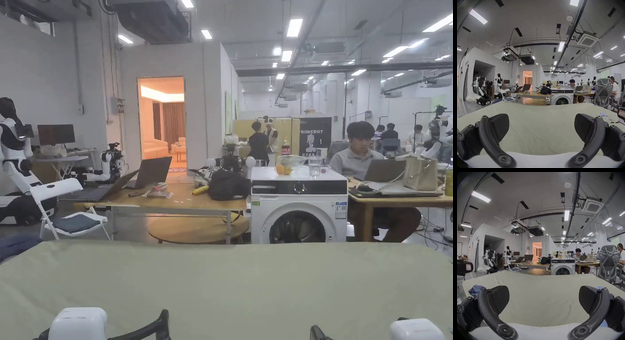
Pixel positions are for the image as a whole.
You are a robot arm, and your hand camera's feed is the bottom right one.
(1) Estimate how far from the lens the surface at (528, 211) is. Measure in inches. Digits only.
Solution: 198.1
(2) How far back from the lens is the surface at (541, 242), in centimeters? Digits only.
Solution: 668.1
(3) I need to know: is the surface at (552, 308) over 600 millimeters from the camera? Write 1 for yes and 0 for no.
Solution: 0
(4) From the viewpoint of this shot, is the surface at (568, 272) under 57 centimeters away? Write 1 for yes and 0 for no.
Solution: 0
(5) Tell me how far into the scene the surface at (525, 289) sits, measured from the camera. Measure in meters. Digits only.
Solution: 0.614
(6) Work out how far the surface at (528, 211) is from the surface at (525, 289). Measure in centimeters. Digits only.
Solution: 661.2
